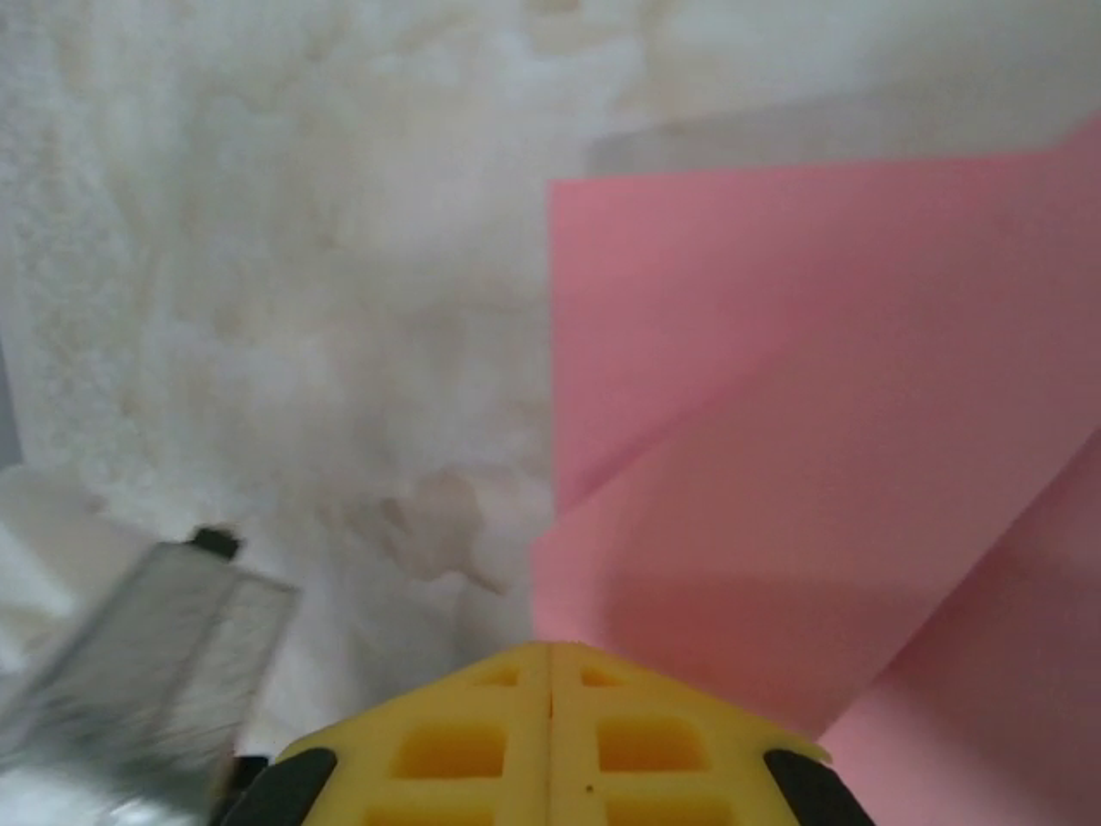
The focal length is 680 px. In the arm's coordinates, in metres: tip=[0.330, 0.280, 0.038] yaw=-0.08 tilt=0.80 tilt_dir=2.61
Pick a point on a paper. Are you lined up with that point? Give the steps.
Paper: pixel (891, 343)
Where the gripper would land if lowered straight down: (664, 616)
Gap right in the image: about 0.033 m
Gap up in the image: about 0.046 m
Image right, in the arm's axes = (cos(yaw), sin(yaw)) = (cos(-0.08), sin(-0.08)) = (0.997, -0.080)
Image up, in the arm's axes = (-sin(yaw), cos(yaw)) = (0.080, 0.997)
Move = gap right * image right + gap up * image up = 0.033 * (0.997, -0.080) + 0.046 * (0.080, 0.997) = (0.037, 0.043) m
Goal = tip + move = (0.330, 0.280) + (0.037, 0.043) = (0.367, 0.323) m
Distance to move = sqrt(0.037^2 + 0.043^2) = 0.057 m
Lined up (within 0.02 m)? 0.057 >= 0.02, so no
